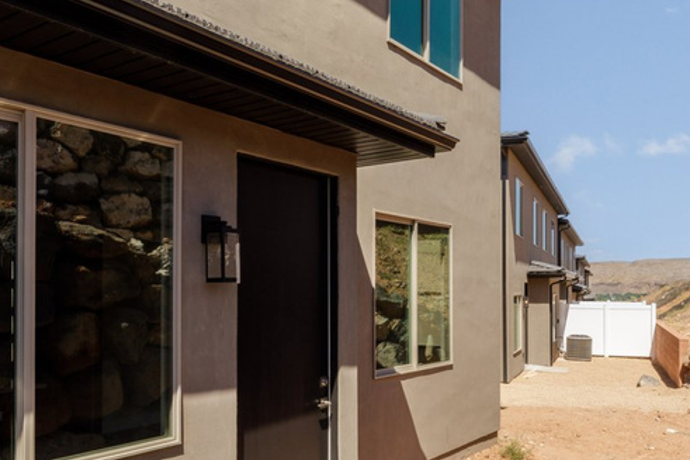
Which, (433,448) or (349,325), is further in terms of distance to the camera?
(433,448)

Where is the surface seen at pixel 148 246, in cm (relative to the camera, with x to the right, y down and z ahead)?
(-113, 11, 379)

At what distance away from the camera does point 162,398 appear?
3.75 metres

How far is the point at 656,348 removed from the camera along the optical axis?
2099 centimetres

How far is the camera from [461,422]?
25.7 ft

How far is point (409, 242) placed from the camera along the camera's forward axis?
7.14 m

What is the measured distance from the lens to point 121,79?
3.64 m

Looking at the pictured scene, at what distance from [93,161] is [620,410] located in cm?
1124

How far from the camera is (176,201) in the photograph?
12.9ft

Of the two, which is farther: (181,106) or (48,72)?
(181,106)

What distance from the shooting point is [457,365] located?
7814 mm

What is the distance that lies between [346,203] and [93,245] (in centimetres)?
219

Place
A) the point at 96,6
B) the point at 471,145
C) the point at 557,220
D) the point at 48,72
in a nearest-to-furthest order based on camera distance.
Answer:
the point at 96,6 < the point at 48,72 < the point at 471,145 < the point at 557,220

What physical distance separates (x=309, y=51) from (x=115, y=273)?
2.95 meters

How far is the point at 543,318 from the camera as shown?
67.1ft

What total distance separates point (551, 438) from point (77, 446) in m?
7.69

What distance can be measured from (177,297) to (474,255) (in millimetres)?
5257

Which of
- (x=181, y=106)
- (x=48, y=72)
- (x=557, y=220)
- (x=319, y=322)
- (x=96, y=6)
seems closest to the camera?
(x=96, y=6)

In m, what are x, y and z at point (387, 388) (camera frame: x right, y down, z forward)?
(0.44, 1.66, 6.54)

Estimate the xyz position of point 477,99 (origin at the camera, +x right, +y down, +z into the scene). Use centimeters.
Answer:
(175, -169, 857)

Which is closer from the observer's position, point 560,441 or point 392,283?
point 392,283

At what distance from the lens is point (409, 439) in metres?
6.83

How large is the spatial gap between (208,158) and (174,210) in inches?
16.6
